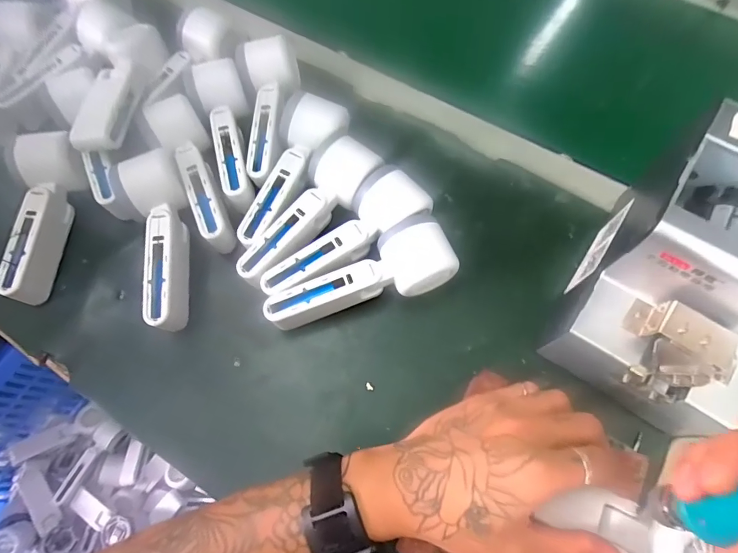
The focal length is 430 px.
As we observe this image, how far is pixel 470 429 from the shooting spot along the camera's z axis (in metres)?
0.281

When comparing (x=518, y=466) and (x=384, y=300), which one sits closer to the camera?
(x=518, y=466)

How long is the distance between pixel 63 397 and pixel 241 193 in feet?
2.380

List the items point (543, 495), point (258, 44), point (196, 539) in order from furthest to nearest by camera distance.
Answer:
point (258, 44)
point (196, 539)
point (543, 495)

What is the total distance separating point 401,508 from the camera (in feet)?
0.871

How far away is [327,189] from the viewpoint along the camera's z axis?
400 millimetres

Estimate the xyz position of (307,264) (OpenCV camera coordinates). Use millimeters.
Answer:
(-52, -10, 374)

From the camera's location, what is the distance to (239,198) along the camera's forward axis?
1.285ft

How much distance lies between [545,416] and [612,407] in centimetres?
11.2

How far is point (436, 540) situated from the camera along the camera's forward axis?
0.262m

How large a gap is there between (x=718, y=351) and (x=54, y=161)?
21.71 inches

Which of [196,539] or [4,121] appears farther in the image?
[4,121]

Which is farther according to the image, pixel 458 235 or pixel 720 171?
pixel 458 235

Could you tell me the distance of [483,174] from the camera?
44.1 cm

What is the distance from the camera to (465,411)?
0.299 m

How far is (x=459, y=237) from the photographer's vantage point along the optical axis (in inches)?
16.80

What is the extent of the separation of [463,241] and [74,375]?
368 mm

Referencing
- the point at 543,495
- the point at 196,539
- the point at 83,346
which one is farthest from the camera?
the point at 83,346

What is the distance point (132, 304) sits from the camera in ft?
1.310

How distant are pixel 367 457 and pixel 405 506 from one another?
4.3cm

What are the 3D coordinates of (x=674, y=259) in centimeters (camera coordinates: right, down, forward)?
(19.0, -1.0, 27.2)

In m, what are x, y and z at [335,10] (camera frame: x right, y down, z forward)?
(-0.096, -0.781, 1.273)

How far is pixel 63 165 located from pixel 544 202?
0.463 metres
